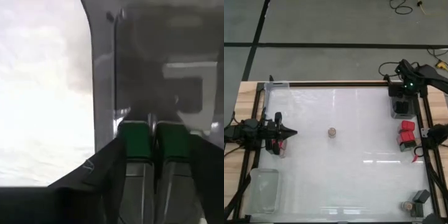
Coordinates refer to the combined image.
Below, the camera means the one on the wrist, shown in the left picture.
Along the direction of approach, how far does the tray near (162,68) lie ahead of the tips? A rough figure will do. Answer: 0.11 m
